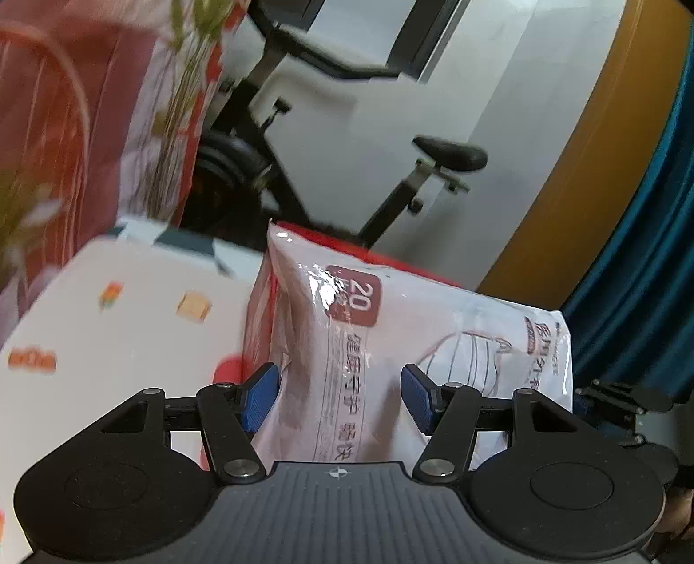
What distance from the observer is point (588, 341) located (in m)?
0.86

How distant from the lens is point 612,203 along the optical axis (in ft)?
2.41

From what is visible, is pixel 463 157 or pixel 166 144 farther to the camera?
pixel 463 157

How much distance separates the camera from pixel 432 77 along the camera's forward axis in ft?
3.48

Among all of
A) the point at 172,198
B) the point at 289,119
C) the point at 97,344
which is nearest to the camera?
the point at 97,344

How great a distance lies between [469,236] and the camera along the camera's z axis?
1.05m

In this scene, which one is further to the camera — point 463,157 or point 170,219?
point 463,157

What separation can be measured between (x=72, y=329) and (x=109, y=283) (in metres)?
0.09

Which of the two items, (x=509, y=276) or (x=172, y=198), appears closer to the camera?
(x=172, y=198)

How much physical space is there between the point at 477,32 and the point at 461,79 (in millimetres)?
233

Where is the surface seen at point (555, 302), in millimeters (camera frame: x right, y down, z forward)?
(675, 60, 920)

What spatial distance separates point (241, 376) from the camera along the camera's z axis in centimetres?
34.3

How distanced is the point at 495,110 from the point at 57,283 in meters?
1.38

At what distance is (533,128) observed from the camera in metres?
0.85

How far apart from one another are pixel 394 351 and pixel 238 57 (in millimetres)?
1179

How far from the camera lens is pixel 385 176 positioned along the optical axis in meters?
1.26

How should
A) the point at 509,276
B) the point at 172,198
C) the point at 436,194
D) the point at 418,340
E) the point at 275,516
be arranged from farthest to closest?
1. the point at 436,194
2. the point at 509,276
3. the point at 172,198
4. the point at 418,340
5. the point at 275,516

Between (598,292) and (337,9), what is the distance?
4.597 feet

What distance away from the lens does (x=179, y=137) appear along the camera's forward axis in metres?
0.60

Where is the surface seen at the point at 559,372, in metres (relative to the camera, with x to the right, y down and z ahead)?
(0.155, 0.064, 0.199)

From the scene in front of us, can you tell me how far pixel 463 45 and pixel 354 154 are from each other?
0.64m

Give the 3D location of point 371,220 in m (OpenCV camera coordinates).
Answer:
(0.081, -0.202, 1.071)

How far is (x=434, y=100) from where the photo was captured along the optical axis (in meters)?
1.11
